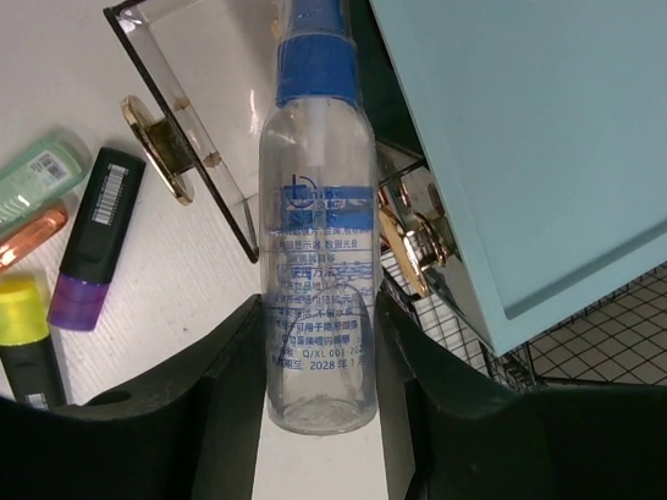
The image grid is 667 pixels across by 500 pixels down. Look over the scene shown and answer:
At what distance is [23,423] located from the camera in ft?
0.13

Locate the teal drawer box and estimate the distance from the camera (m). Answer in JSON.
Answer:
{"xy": [557, 102], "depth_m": 0.153}

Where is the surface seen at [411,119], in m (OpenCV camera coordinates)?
(0.024, -0.040, 0.146)

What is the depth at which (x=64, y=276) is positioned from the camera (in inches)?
10.36

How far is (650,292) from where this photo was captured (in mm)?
342

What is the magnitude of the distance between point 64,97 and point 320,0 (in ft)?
0.58

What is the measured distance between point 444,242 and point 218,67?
0.16m

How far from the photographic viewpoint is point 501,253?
169 millimetres

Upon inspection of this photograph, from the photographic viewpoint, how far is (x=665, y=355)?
0.28 meters

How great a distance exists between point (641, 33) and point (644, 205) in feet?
0.20

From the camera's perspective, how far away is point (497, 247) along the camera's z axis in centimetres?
16.8

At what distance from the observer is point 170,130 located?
0.15 metres

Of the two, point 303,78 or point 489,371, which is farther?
point 489,371

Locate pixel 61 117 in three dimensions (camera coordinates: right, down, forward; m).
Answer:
(-0.140, -0.068, 0.246)

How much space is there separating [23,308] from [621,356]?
13.71 inches

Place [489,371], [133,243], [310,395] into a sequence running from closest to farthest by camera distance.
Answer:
[310,395]
[133,243]
[489,371]

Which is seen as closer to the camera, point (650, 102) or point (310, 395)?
point (310, 395)

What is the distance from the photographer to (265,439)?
14.03 inches
